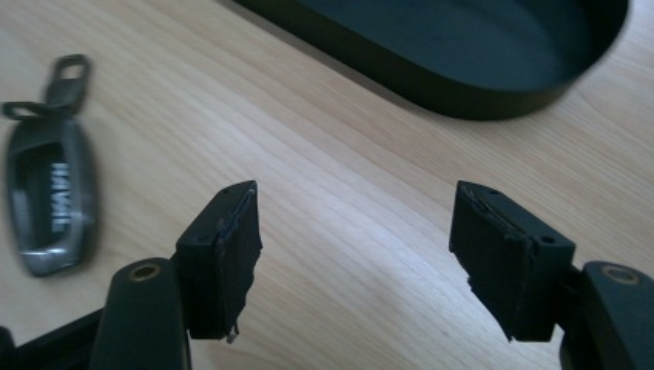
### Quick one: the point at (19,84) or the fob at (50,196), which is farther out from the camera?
Seen from the camera, of the fob at (50,196) and the point at (19,84) the further one is the point at (19,84).

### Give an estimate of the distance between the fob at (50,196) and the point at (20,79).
The fob at (50,196) and the point at (20,79) sit about 10.1 centimeters from each other.

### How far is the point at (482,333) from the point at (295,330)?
The Euclidean distance from the point at (482,333) to the point at (295,330) measures 8.6 centimeters.

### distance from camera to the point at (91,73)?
In camera coordinates, the point at (91,73) has a depth of 21.0 centimeters.

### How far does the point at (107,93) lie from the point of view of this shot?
Relative to the camera, the point at (107,93) sits at a depth of 20.4 centimeters.

